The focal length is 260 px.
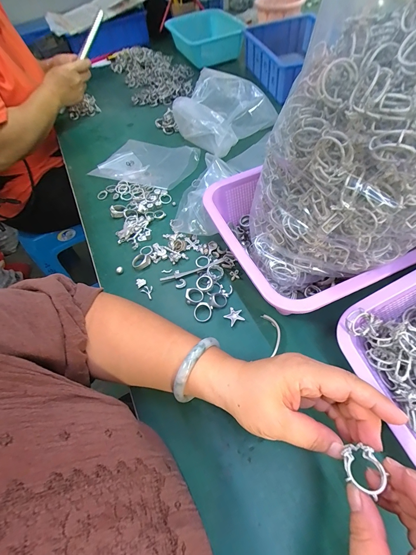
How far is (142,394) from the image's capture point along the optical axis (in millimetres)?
291

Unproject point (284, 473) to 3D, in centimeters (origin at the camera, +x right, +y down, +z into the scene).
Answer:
(7.2, 18.5, 25.0)

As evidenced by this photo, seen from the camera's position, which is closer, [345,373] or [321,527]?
[345,373]

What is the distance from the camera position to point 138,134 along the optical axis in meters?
0.669

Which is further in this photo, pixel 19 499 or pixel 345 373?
pixel 345 373

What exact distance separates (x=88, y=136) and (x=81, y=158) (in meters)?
0.083

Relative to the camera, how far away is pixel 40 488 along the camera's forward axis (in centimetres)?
14.6

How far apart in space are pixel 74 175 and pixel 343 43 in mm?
525

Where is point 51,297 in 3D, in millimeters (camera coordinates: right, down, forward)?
(-149, 19, 252)

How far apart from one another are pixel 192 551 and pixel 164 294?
255mm

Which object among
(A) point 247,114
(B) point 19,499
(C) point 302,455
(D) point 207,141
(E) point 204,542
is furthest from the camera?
(D) point 207,141

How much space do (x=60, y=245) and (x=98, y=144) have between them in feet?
1.356

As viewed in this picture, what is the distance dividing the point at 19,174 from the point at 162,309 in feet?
1.914

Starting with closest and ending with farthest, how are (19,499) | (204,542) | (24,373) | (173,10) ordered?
(19,499)
(24,373)
(204,542)
(173,10)

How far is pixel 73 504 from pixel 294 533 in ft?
0.629

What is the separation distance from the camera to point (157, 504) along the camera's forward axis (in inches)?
7.55

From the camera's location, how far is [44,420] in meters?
0.174

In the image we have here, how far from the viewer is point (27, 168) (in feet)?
2.128

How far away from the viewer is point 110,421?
211 mm

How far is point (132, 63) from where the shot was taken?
0.867m

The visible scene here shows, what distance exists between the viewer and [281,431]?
200 millimetres

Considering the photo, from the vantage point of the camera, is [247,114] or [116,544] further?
[247,114]

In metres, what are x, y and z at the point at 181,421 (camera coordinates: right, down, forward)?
(-0.028, 0.153, 0.282)
